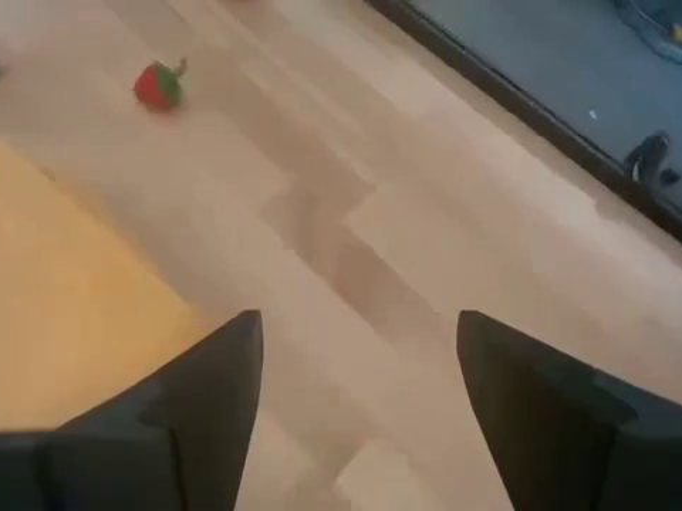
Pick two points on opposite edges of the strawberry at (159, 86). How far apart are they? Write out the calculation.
Actual size ≈ 4.3 cm
Opposite edges: (159, 63), (159, 111)
Size in the image = 111 − 63 = 48 px
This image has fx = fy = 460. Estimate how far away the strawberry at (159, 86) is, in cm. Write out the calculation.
Distance = focal length × actual size ÷ size in the image = 460 × 4.3 ÷ 48 = 41.2 cm
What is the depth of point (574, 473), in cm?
6.7
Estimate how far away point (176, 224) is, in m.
0.34
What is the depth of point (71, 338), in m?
0.27
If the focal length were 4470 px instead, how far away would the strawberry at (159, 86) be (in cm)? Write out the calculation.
Distance = focal length × actual size ÷ size in the image = 4470 × 4.3 ÷ 48 = 400.4 cm
